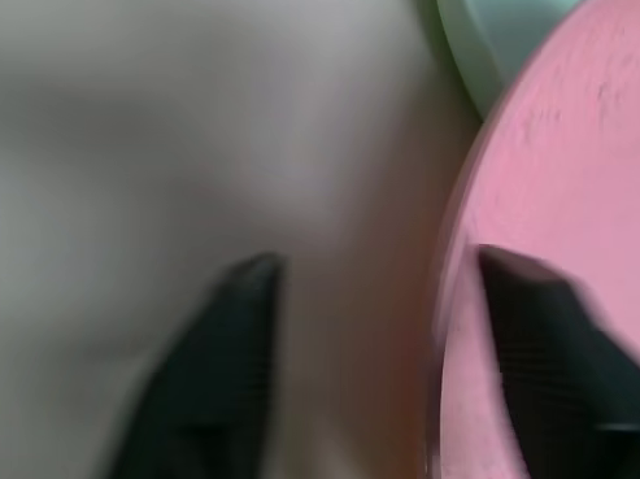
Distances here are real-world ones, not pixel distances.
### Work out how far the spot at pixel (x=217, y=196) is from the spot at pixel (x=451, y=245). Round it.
2 inches.

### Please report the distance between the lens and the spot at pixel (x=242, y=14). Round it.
5 inches.

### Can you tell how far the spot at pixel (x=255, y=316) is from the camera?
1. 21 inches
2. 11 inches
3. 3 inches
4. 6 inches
3. 3 inches

